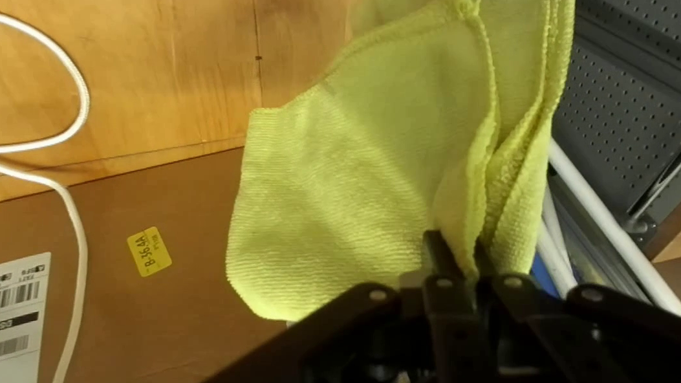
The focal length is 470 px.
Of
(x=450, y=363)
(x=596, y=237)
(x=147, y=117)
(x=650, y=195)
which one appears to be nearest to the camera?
(x=450, y=363)

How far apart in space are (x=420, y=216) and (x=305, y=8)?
29.6cm

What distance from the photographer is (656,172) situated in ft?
2.741

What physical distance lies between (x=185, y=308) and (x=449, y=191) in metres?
0.284

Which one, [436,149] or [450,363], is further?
[436,149]

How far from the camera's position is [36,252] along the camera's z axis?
42.1 centimetres

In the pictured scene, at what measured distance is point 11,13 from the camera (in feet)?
1.161

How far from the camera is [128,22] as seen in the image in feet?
1.246

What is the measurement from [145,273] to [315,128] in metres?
0.259

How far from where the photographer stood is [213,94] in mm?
447

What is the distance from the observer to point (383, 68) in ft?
0.647

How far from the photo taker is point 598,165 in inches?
38.39

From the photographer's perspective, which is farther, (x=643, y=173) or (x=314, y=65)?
(x=643, y=173)

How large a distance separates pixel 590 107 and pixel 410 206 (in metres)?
0.964

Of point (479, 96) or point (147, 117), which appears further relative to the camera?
point (147, 117)

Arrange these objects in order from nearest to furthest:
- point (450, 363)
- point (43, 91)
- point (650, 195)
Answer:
point (450, 363) → point (43, 91) → point (650, 195)

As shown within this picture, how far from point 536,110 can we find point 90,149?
0.423m

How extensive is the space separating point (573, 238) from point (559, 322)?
1112mm

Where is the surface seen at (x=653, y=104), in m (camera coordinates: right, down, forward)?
(0.560, -0.156, 0.824)

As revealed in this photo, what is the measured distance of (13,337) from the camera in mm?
368

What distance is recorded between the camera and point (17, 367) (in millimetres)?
352

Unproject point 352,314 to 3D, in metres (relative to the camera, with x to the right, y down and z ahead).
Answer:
(0.003, 0.029, 0.111)

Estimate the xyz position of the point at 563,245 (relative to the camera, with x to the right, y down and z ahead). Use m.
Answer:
(0.500, 0.121, 1.037)
